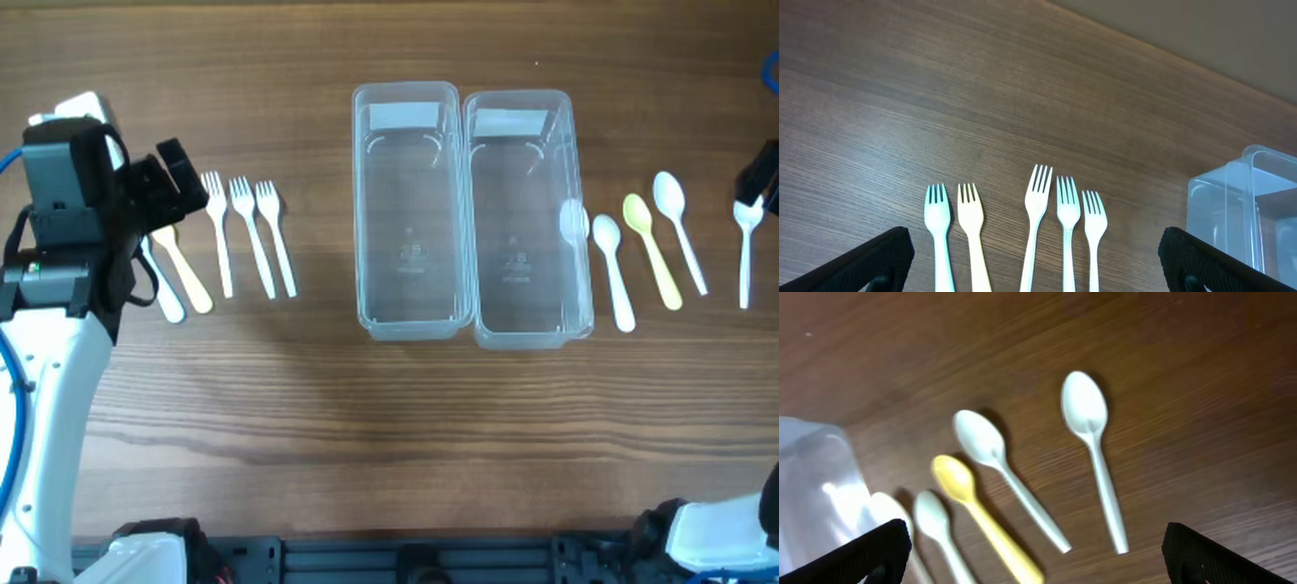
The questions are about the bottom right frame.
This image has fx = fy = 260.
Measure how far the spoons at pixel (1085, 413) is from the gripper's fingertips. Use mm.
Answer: 164 millimetres
